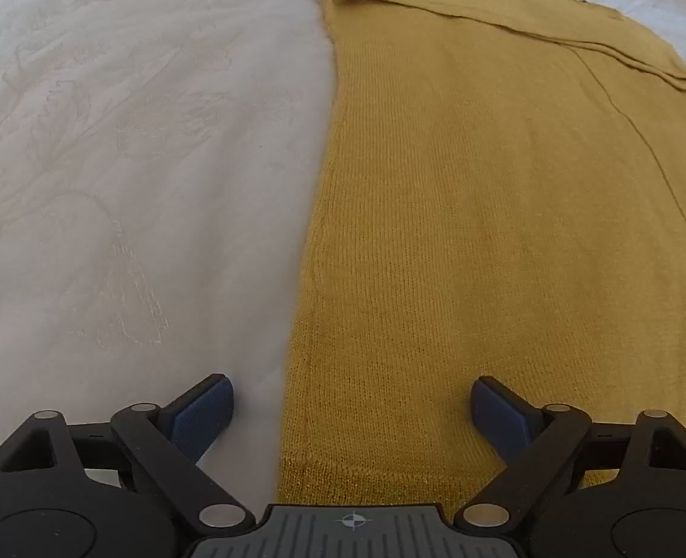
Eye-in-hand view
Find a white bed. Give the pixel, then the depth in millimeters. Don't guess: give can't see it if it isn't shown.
column 88, row 151, 174 mm
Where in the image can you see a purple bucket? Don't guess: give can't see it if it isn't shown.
can't see it
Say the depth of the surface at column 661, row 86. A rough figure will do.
289 mm
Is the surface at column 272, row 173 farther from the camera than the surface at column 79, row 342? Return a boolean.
true
